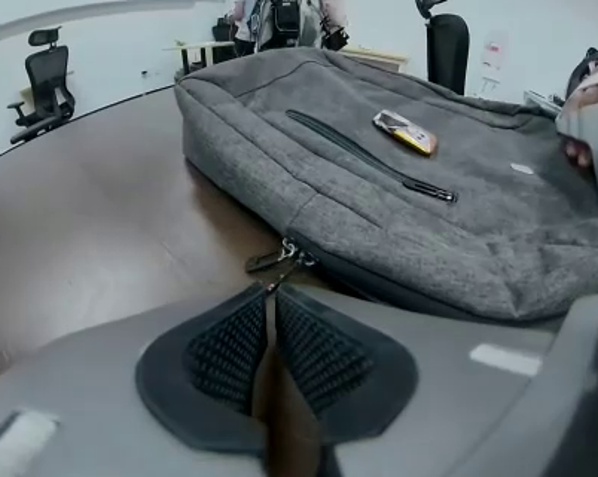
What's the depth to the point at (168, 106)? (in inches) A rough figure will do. 13 inches.
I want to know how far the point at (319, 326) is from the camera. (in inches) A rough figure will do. 3 inches.
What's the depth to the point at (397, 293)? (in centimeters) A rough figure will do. 12 centimeters.
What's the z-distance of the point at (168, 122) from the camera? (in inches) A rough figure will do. 11 inches.
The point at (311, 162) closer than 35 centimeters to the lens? Yes.
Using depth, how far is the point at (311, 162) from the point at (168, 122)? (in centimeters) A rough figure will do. 27 centimeters.
